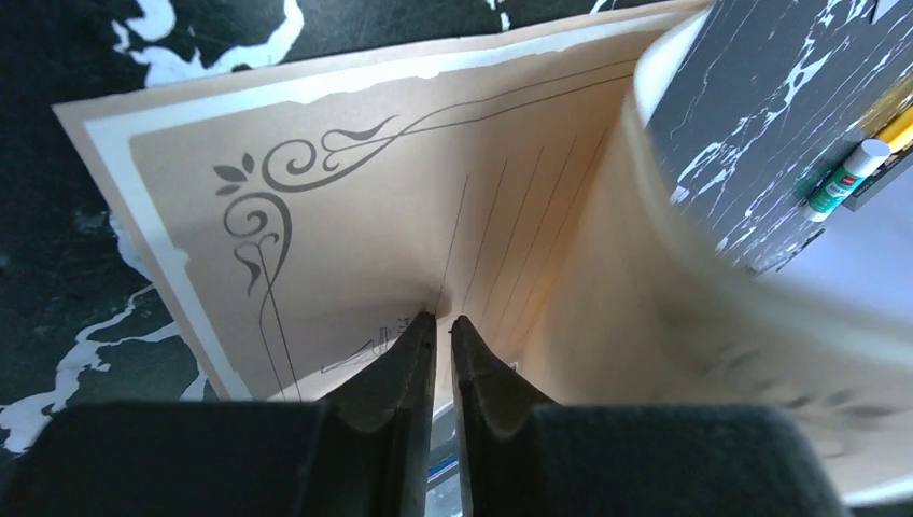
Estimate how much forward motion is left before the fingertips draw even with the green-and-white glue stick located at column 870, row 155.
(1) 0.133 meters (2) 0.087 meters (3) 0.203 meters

3

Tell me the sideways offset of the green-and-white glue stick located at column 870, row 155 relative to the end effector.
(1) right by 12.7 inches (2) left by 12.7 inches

1

